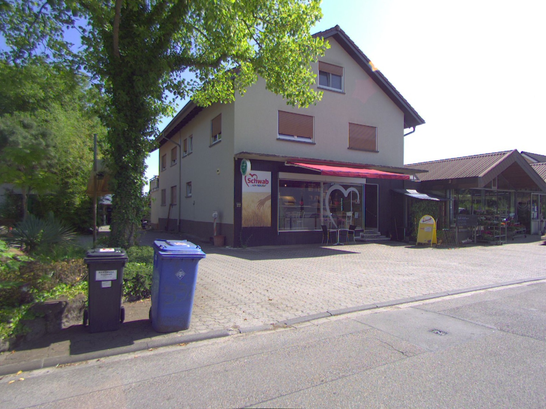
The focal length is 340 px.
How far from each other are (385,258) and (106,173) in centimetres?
863

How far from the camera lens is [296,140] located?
595 inches

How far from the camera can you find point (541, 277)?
8453mm

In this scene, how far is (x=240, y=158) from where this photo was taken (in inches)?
534

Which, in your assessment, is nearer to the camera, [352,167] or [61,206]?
[352,167]

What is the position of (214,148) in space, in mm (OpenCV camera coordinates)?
(-2725, -2478, 15530)

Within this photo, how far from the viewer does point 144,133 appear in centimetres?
739

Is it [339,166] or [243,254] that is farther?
[339,166]

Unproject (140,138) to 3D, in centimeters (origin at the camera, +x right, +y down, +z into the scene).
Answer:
(-284, -136, 717)

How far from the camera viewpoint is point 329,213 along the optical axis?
19304mm

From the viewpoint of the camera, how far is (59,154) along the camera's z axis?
16936mm

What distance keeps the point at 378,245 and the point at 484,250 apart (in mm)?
4050

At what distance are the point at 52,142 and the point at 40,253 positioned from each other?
1406 cm

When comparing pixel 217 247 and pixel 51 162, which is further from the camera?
pixel 51 162

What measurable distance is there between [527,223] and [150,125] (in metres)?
23.8

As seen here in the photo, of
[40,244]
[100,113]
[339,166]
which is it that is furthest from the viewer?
[339,166]

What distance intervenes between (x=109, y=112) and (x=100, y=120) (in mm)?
446

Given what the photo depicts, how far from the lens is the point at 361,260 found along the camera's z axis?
416 inches

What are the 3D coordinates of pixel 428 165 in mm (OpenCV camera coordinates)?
(9591, -2319, 20943)

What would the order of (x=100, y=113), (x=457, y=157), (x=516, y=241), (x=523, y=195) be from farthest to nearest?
1. (x=523, y=195)
2. (x=457, y=157)
3. (x=516, y=241)
4. (x=100, y=113)

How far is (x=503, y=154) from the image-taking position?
57.2 feet

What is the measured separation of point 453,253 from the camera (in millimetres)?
12496

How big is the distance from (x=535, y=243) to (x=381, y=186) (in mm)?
7482
